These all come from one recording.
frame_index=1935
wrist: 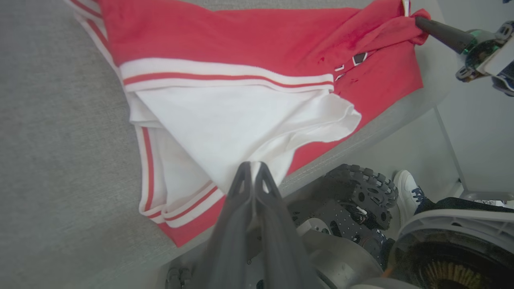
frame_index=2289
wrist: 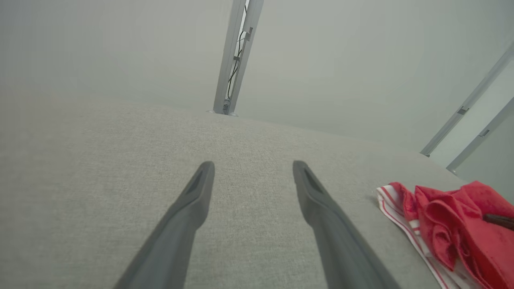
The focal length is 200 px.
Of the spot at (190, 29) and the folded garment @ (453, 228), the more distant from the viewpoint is the spot at (190, 29).
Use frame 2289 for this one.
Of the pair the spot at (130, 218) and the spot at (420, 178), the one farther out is the spot at (420, 178).
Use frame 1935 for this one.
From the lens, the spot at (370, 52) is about 10.0 inches away.
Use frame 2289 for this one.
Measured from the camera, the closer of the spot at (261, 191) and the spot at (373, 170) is the spot at (261, 191).
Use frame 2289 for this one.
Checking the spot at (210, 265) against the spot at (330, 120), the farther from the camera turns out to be the spot at (330, 120).
